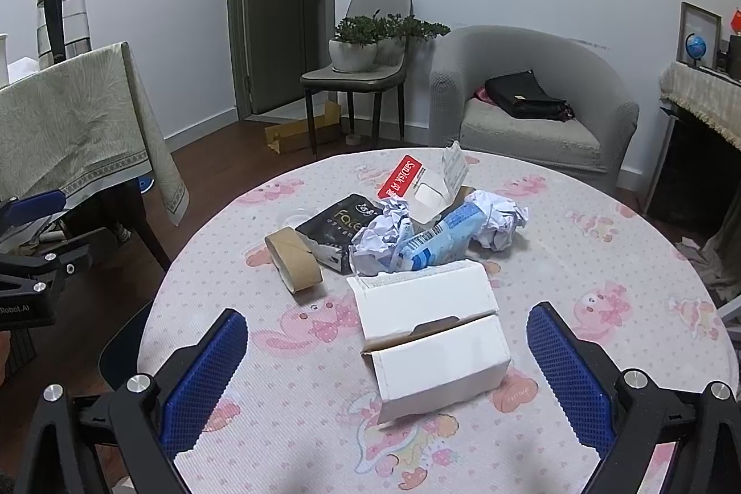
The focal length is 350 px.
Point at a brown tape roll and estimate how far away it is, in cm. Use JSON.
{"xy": [293, 258], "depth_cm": 23.2}
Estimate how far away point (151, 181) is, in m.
1.500
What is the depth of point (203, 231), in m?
0.304
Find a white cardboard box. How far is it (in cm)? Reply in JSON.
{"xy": [433, 347], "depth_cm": 16.1}
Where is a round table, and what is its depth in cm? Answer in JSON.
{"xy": [587, 277], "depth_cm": 25.1}
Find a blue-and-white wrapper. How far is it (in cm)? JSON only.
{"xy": [438, 236], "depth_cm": 21.5}
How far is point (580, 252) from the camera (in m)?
0.279
